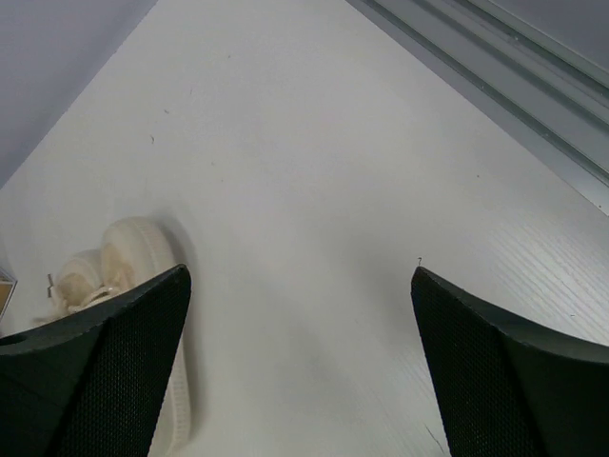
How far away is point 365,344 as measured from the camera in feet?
1.07

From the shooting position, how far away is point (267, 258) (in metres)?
0.39

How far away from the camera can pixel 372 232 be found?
1.124 feet

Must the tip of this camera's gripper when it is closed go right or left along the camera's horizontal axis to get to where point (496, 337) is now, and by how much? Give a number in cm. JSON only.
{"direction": "right", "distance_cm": 4.4}

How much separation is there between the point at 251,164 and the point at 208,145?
7.3 centimetres

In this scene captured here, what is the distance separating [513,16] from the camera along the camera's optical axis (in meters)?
0.34

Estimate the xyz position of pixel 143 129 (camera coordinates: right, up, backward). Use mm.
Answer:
(-224, 135, -511)

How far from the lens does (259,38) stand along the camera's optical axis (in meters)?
0.45

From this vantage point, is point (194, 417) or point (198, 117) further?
point (198, 117)

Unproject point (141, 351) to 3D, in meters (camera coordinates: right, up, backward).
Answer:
(-0.049, -0.037, -0.111)

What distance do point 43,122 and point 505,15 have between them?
0.69m

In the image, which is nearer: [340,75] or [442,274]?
[442,274]

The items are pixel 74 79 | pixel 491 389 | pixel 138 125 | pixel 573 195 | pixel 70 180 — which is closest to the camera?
pixel 491 389

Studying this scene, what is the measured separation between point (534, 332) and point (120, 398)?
0.344 ft

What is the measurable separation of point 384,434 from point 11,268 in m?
0.61

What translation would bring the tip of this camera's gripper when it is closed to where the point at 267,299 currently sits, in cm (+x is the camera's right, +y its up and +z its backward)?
(-3.5, -5.4, -22.7)

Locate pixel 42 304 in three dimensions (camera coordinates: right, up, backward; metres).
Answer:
(-0.380, -0.110, -0.532)

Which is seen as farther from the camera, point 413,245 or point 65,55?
point 65,55

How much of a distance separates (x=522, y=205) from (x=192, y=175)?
35.1 cm

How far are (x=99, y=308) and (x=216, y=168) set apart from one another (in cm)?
35.1

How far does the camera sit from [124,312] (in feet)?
0.33

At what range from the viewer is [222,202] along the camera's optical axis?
425 mm

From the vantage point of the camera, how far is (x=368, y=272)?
337 mm

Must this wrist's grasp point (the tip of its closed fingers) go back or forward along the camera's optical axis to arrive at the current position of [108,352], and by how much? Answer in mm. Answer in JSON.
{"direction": "back", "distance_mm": 55}

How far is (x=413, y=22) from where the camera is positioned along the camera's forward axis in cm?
37.2

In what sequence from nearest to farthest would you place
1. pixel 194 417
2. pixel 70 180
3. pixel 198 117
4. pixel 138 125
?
pixel 194 417 → pixel 198 117 → pixel 138 125 → pixel 70 180

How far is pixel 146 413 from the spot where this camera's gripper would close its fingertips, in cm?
7.0
